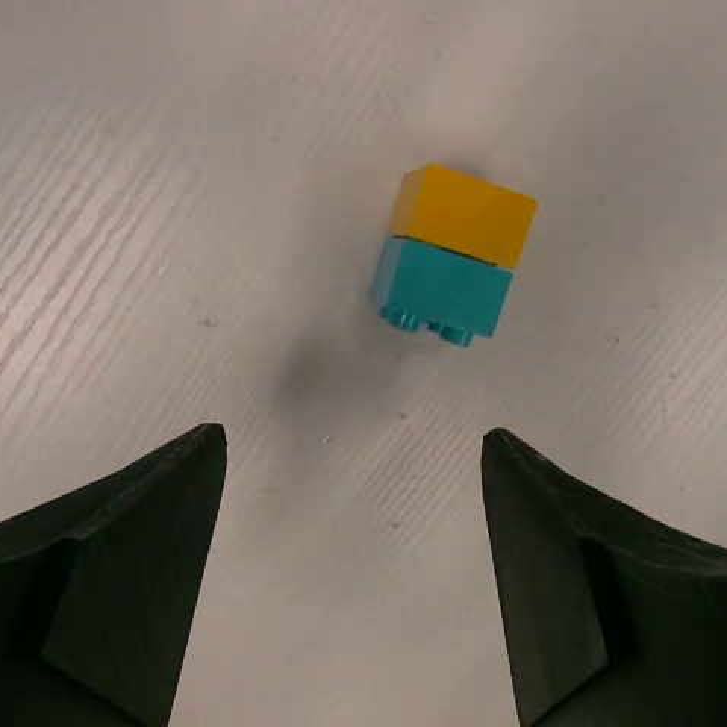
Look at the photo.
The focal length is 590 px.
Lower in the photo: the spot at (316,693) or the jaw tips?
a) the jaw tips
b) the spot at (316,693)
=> b)
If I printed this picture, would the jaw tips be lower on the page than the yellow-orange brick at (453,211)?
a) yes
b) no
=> a)
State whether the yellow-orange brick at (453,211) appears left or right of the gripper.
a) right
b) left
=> a)
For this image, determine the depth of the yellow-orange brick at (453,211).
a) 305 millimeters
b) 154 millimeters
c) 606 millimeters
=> b)
